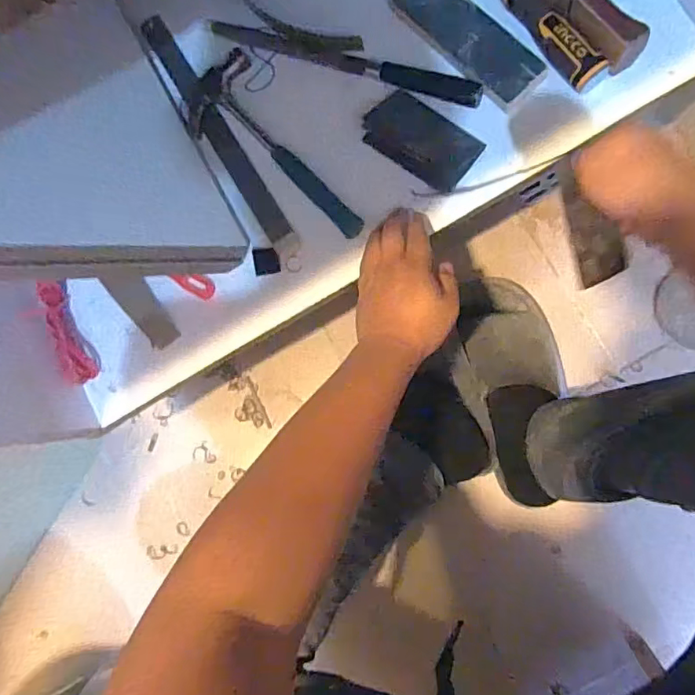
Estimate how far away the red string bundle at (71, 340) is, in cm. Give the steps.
Edge pixels: (43, 281), (88, 382)
True size ≈ 12.2 cm
Size in the image = √((88 − 43)² + (382 − 281)²) = 111 px
Focal length ≈ 540 px
Distance = focal length × true size ÷ size in the image = 540 × 12.2 ÷ 111 = 59.4 cm
